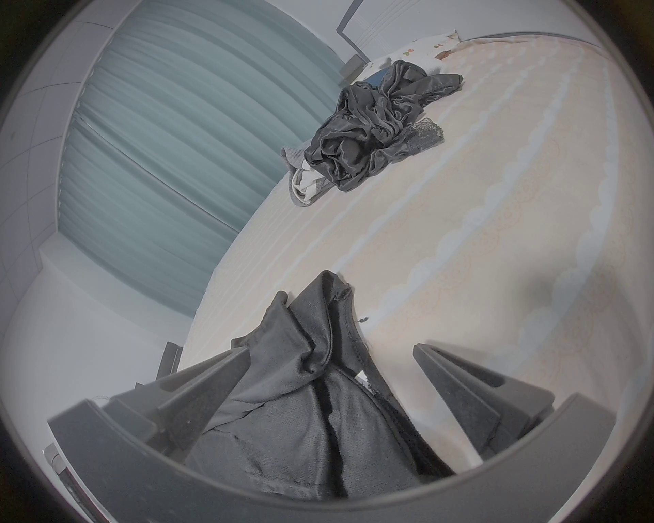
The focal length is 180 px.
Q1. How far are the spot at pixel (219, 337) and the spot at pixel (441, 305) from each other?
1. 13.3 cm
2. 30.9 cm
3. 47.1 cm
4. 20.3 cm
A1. 3

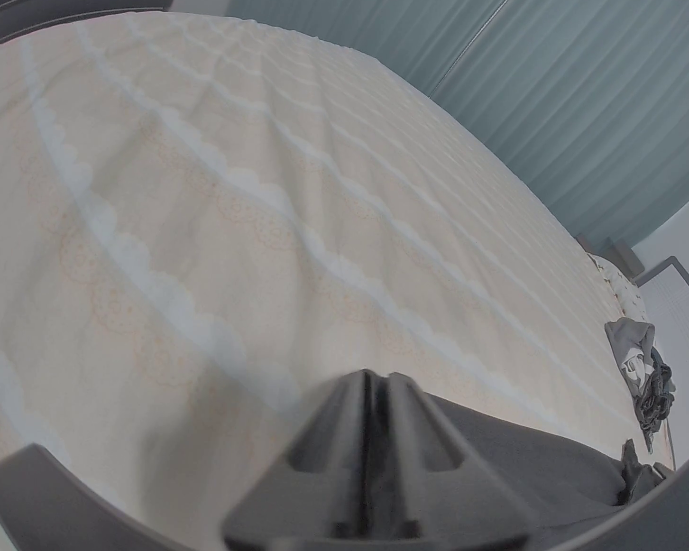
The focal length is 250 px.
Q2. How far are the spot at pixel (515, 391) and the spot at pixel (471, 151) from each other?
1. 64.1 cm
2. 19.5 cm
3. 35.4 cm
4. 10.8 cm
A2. 1

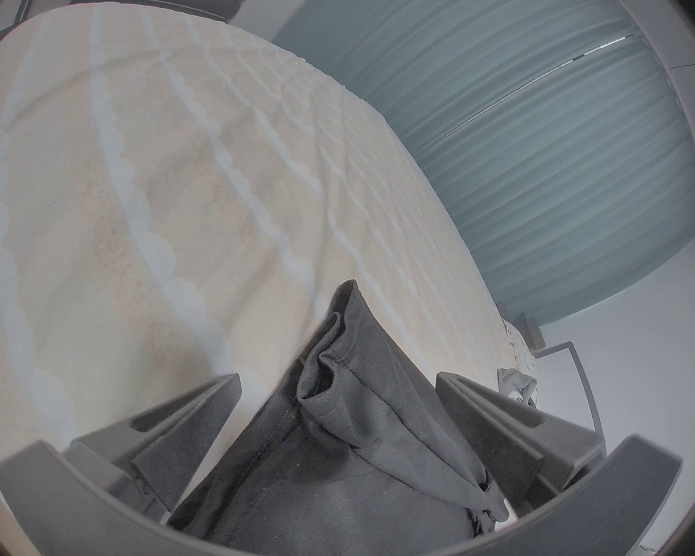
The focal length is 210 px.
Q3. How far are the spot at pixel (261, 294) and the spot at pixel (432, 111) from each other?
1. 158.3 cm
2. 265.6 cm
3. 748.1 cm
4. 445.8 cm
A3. 1

